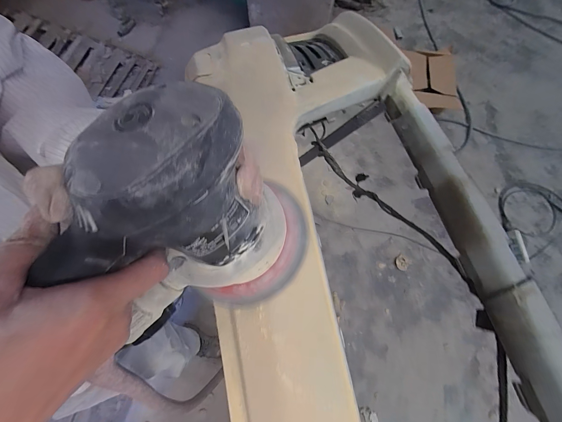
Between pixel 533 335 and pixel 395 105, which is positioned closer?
pixel 533 335

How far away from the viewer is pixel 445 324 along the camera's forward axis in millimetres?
1233

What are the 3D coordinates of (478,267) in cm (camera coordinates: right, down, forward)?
(21.5, 6.1, 27.1)

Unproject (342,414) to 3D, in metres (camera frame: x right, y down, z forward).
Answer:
(0.049, 0.163, 0.200)

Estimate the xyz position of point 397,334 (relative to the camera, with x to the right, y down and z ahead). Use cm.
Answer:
(58.2, 61.3, 123.9)

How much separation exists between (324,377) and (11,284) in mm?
227

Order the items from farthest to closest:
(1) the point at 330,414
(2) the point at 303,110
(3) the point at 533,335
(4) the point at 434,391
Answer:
(4) the point at 434,391 > (2) the point at 303,110 > (3) the point at 533,335 > (1) the point at 330,414

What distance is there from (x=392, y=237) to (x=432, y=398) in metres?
0.76

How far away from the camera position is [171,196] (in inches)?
4.97

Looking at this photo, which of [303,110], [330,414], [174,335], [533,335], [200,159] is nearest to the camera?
[200,159]

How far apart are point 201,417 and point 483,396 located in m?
1.30

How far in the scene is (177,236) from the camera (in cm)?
15.7

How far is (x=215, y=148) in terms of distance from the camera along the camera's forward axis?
5.17 inches

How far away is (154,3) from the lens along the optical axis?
66.37 inches

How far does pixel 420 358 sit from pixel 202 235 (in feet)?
4.72

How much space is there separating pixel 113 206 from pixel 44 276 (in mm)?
75

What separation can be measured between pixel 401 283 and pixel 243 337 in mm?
1274

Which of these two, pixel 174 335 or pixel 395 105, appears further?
pixel 174 335

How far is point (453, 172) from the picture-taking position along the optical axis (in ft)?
1.00

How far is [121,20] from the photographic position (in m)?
1.71

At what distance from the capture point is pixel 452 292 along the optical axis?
4.215 ft

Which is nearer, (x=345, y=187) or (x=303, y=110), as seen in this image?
(x=303, y=110)

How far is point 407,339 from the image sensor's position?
4.038 feet
